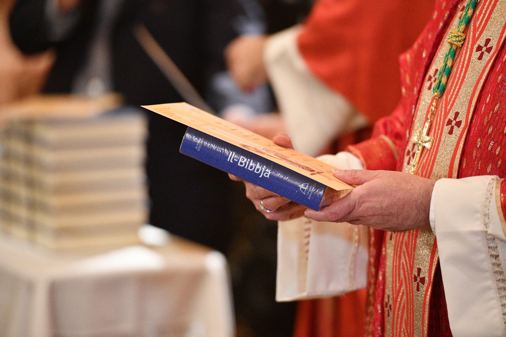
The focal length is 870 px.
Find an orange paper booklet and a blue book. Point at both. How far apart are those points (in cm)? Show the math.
Orange paper booklet: at (254, 156), depth ≈ 111.2 cm
Blue book: at (257, 169), depth ≈ 111.0 cm
Difference across the image ≈ 1.8 cm
Depth difference = 111.2 - 111.0 = 0.2 cm
Straight-line distance = √(difference across the image² + depth difference²) = √(1.8² + 0.2²) = 1.8 cm
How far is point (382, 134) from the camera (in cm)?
140.0
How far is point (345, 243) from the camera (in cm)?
139.3
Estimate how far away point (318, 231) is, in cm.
138.1
